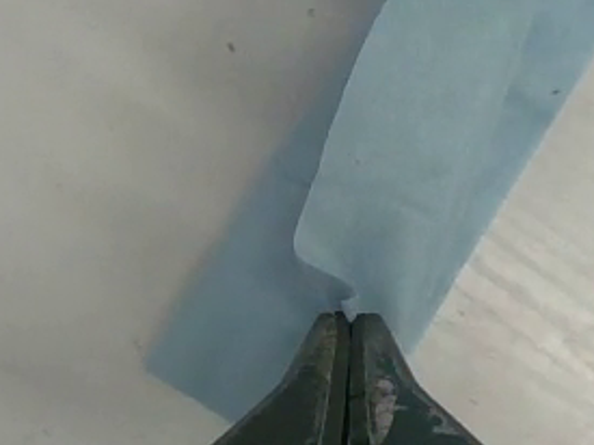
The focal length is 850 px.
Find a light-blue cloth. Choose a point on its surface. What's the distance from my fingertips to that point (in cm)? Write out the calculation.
Where the fingertips would meet: pixel (349, 332), depth ~ 14.9 cm
Light-blue cloth: pixel (366, 214), depth ~ 16.8 cm
Forward = object depth - fingertip depth = 16.8 - 14.9 = 1.9 cm
Right of the fingertips ~ 0.3 cm
Down from the fingertips ~ -2.1 cm
Total distance = sqrt(forward**2 + right**2 + down**2) = sqrt(1.9**2 + 0.3**2 + (-2.1)**2) = 2.8 cm
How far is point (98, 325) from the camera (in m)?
0.184
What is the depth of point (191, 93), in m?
0.193
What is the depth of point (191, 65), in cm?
19.4
